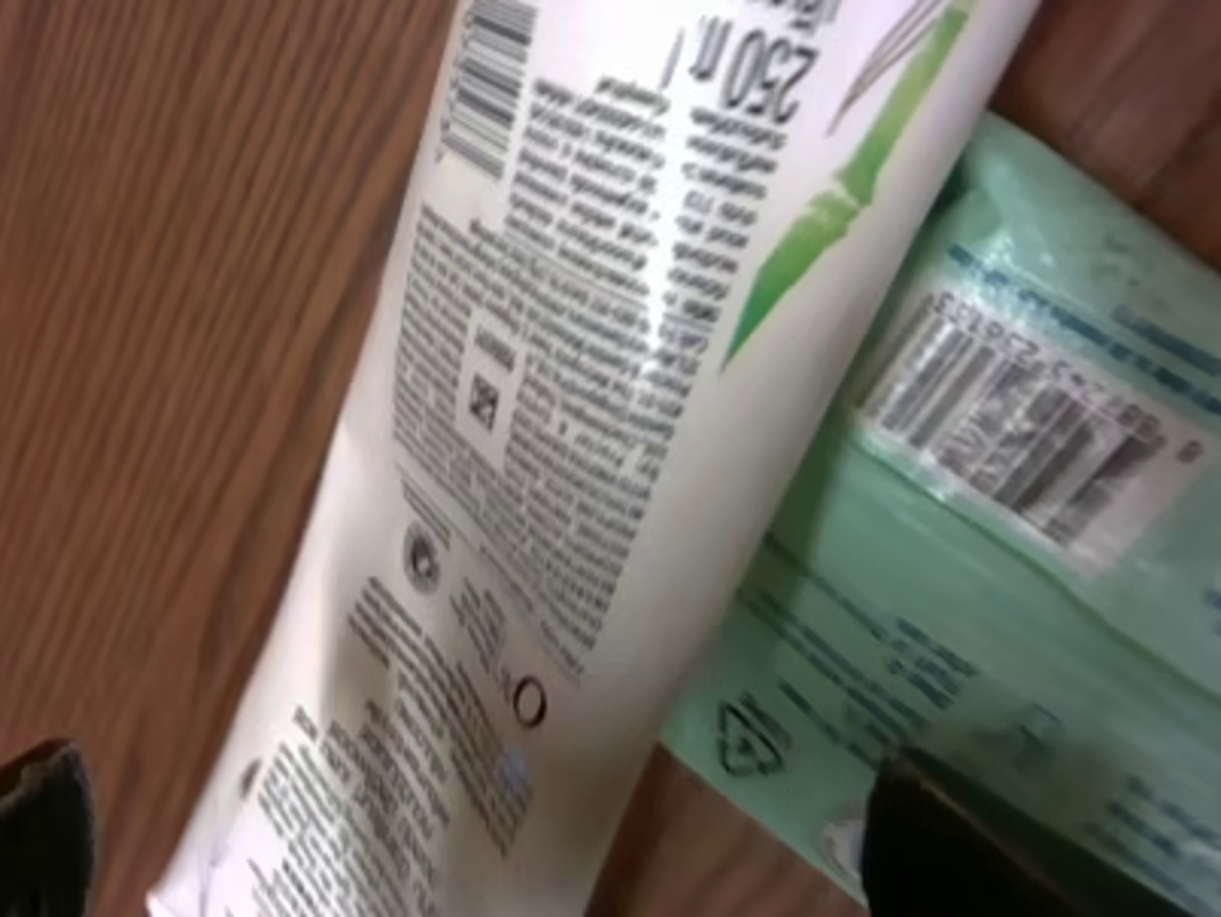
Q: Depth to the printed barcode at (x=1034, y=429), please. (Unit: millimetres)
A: 101 mm.
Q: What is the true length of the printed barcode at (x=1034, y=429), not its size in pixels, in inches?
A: Probably 1.1 in.
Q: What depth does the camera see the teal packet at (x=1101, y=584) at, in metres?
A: It's roughly 0.101 m from the lens.
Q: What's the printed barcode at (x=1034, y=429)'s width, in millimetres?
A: Somewhere near 16 mm.
